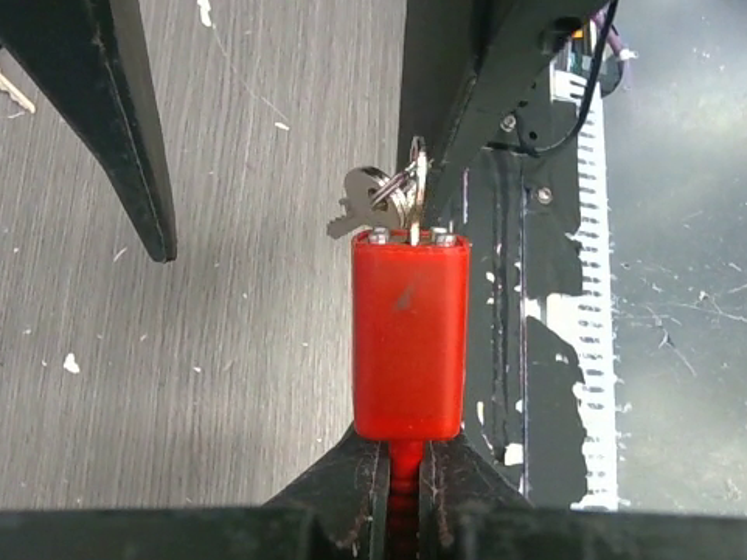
how wide would u say the red lock is
(in centimetres)
I'd put it at 1.7 cm.
Need the red lock's length. (in centimetres)
Best guess, 3.0 cm.
Could you estimate how far the red lock is from the camera, in centimetres?
Around 8.9 cm.
